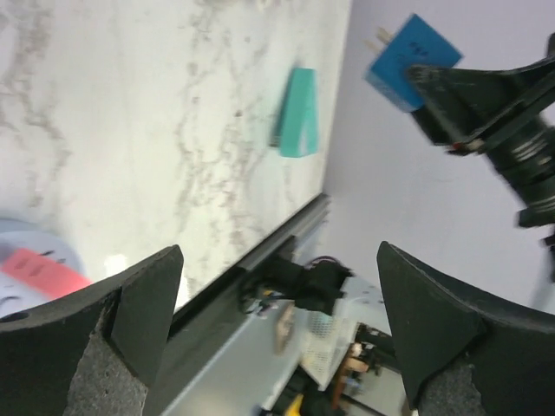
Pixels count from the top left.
- depth order point (369, 400) vs point (32, 393) - farther: point (369, 400)
- sensor-to-point (123, 305) distance (cm): 9
- distance from camera to point (113, 152) (cm): 28
- point (458, 312) z-depth (cm): 8
- distance camera to point (510, 74) (cm): 28
- point (381, 24) depth estimate (cm): 68
